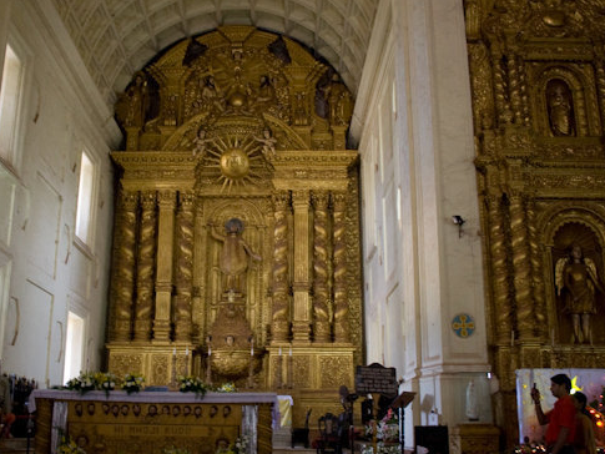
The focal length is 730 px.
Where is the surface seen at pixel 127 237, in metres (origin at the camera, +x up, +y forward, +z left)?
(-0.32, 21.77, 5.31)

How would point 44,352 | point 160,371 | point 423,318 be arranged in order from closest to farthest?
point 423,318, point 44,352, point 160,371

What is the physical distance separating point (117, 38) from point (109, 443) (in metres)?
14.0

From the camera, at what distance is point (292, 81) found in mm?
23319

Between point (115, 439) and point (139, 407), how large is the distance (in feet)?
1.86

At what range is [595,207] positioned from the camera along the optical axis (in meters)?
13.3

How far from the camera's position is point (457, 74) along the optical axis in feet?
42.1

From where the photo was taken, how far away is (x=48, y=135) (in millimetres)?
17102

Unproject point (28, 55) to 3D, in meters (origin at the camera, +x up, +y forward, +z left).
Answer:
(3.79, 15.61, 6.06)

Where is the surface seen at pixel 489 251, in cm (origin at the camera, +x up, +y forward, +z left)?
(-40, 1239, -312)

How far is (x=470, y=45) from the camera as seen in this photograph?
13.4 m

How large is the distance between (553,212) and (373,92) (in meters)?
7.76

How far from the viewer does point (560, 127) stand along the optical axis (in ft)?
45.9

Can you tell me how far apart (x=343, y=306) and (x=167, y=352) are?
17.3 feet

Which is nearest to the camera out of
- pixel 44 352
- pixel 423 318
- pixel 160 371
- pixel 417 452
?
pixel 417 452

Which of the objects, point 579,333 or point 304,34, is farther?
point 304,34

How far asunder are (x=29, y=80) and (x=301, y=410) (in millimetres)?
11047

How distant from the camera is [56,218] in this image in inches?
694

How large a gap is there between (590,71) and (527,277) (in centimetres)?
471

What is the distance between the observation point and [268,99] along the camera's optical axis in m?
23.2

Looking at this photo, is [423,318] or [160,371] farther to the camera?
[160,371]

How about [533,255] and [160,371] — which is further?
[160,371]

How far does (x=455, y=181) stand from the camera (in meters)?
12.3
